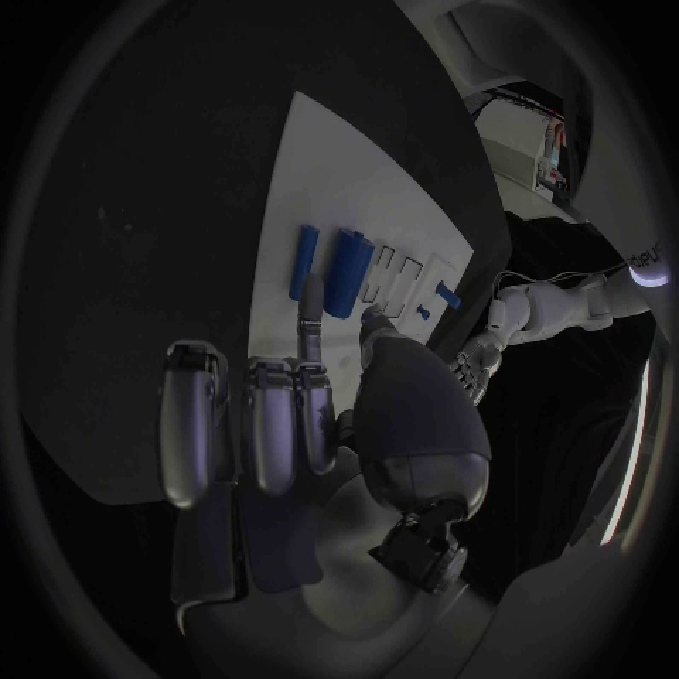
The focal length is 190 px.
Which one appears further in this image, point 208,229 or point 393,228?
point 393,228

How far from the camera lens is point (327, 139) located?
11.0cm

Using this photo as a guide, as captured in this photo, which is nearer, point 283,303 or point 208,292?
point 208,292

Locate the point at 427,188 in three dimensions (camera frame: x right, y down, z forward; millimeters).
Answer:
(108, -139, 180)

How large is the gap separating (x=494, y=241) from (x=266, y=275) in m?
0.532

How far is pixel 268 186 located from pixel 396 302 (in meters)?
0.177

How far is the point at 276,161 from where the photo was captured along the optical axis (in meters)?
0.104

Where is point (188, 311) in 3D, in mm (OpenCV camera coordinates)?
(-118, -18, 128)

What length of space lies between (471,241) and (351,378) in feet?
1.021

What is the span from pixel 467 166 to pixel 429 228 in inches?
4.29

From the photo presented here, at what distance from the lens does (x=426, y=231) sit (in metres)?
0.213

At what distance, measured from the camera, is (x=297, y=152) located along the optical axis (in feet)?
0.347

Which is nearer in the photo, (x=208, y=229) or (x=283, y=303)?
(x=208, y=229)

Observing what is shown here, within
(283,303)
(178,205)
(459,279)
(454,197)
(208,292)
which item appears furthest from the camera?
(459,279)

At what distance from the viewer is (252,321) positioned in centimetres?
16.0

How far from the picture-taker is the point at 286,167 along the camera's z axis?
0.356ft

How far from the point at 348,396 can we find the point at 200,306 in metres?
0.255

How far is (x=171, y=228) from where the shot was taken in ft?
0.303

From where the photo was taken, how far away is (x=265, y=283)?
148 mm

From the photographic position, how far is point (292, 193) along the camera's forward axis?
12.0 cm

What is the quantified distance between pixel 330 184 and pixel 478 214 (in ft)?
1.021

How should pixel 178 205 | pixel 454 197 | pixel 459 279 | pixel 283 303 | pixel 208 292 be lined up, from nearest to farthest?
1. pixel 178 205
2. pixel 208 292
3. pixel 283 303
4. pixel 454 197
5. pixel 459 279

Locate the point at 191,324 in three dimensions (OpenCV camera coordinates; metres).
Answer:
(-0.121, -0.010, 0.135)
